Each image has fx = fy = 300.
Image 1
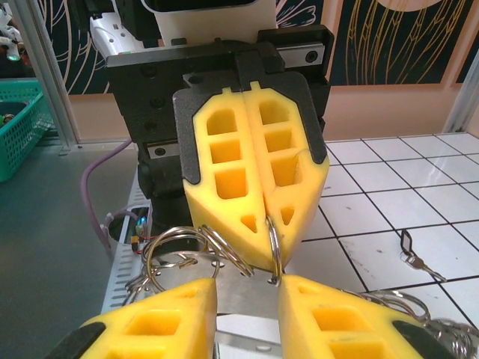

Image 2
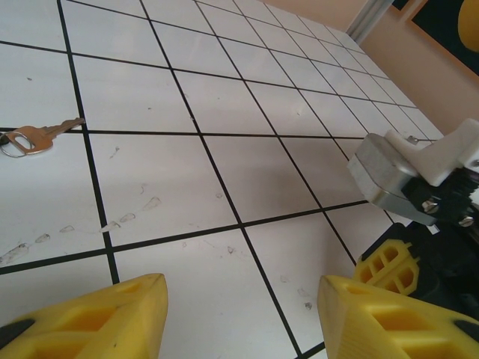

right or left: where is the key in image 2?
left
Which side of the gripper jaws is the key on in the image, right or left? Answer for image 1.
right
